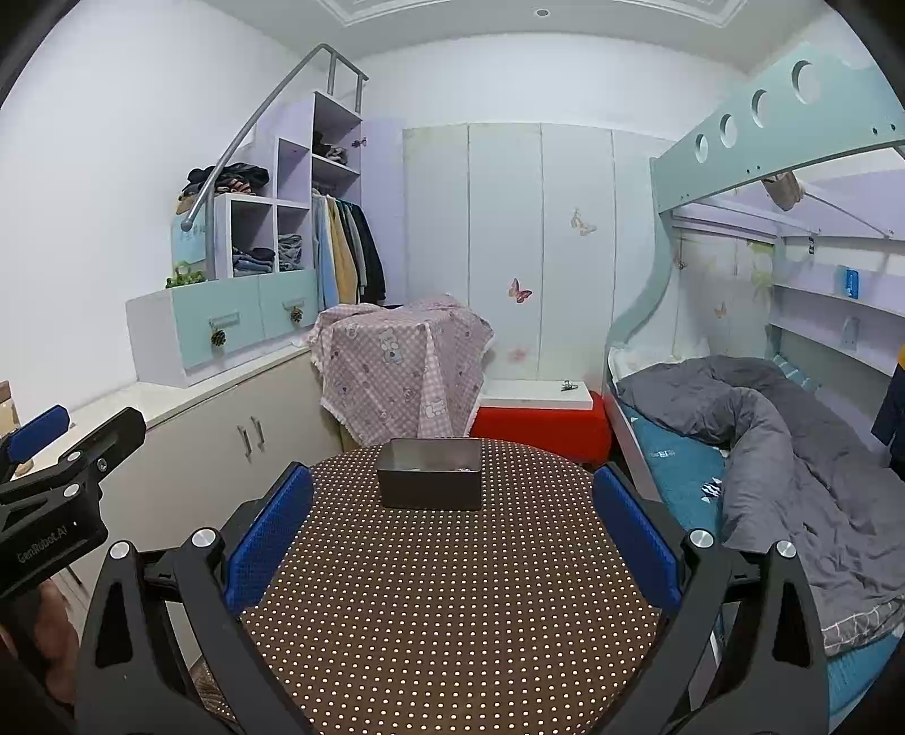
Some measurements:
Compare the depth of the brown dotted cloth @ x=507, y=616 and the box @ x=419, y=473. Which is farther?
The box is the farther one.
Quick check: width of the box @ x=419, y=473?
Somewhere near 13.9 centimetres.
